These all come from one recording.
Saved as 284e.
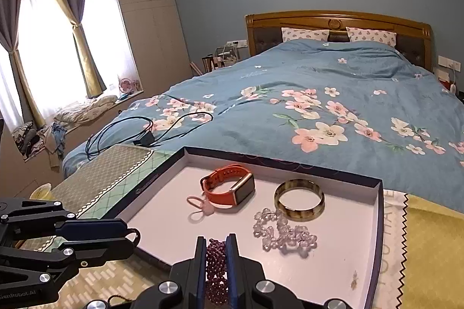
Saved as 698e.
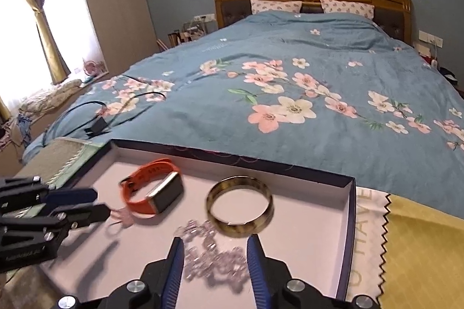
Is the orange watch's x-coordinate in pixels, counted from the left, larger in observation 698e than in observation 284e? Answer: no
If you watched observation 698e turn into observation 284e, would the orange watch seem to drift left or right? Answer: right
